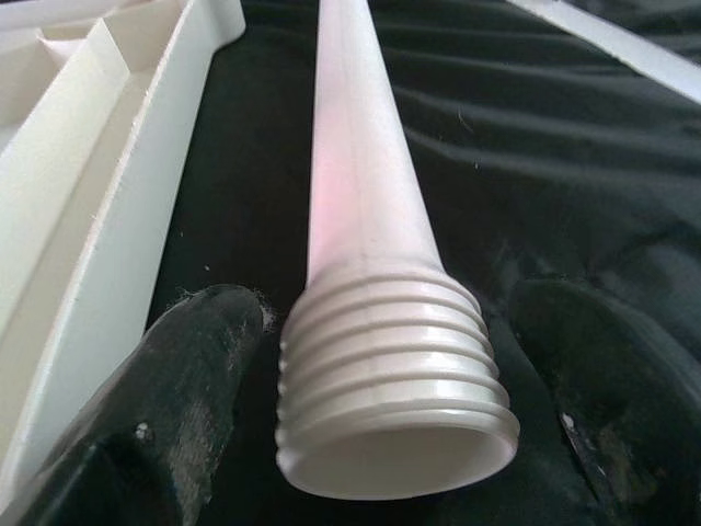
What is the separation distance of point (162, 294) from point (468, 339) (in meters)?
0.10

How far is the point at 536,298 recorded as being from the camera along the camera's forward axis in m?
0.09

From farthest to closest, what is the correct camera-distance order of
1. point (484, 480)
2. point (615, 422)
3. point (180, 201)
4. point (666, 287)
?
1. point (180, 201)
2. point (666, 287)
3. point (484, 480)
4. point (615, 422)

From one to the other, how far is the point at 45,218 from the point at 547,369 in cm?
18.5

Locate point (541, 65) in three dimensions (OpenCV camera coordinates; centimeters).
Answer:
(9.6, -9.6, 22.3)

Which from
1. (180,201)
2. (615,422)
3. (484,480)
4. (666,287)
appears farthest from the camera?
(180,201)

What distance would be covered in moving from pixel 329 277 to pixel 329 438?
0.105ft

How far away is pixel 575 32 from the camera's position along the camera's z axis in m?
0.25

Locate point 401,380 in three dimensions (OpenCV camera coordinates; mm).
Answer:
(8, 20, 70)

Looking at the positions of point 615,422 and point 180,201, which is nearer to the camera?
point 615,422

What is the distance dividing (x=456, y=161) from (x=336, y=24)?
0.09 m

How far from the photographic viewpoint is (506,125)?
0.19 m

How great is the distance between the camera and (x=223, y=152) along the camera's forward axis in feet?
0.66

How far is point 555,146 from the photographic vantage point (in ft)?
0.57

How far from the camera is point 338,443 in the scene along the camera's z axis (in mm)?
73

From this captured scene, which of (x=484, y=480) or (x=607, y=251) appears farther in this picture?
(x=607, y=251)

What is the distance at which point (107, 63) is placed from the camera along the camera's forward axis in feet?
0.80

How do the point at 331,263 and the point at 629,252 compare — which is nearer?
the point at 331,263

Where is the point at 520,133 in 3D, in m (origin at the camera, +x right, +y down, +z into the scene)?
(0.071, -0.051, 0.184)

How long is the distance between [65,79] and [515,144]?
0.677 ft

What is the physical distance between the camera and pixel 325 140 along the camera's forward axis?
0.459 feet

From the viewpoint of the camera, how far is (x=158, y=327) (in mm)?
71

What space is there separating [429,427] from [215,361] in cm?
3.7
